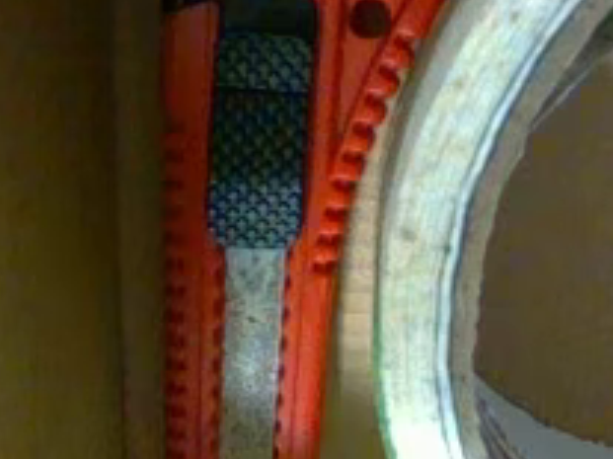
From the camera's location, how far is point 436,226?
0.079m

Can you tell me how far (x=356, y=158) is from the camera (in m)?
0.133

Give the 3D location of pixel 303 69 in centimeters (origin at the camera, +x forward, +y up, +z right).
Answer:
(12.8, 2.0, -0.1)

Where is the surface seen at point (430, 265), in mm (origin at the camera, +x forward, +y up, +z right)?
(79, -3, 10)

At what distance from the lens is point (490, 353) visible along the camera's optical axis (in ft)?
0.498

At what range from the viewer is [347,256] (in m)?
0.144

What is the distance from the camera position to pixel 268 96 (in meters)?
0.129

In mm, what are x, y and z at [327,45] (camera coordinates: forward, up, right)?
(126, 23, 2)

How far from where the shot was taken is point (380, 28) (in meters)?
0.125

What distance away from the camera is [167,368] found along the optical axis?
0.488 feet

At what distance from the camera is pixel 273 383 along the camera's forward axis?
14.7cm

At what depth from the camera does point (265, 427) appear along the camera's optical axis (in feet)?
0.491
